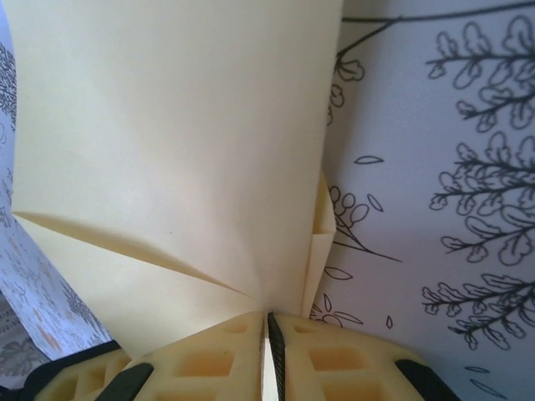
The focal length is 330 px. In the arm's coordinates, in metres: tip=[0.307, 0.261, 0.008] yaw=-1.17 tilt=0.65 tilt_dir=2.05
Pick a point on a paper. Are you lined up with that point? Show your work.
Paper: at (171, 131)
Going straight down, the gripper lands at: (274, 324)
Gap right in the image: about -0.029 m
Gap up in the image: about 0.052 m
Image right, in the arm's axes = (cos(yaw), sin(yaw)) = (cos(-1.17), sin(-1.17)) = (0.390, -0.921)
Image up, in the arm's axes = (-sin(yaw), cos(yaw)) = (0.921, 0.390)
Move = gap right * image right + gap up * image up = -0.029 * (0.390, -0.921) + 0.052 * (0.921, 0.390) = (0.037, 0.047) m
New position = tip + move = (0.307, 0.261) + (0.037, 0.047) = (0.344, 0.308) m
Distance to move = sqrt(0.037^2 + 0.047^2) = 0.060 m
Lined up (within 0.02 m)? 0.060 >= 0.02, so no
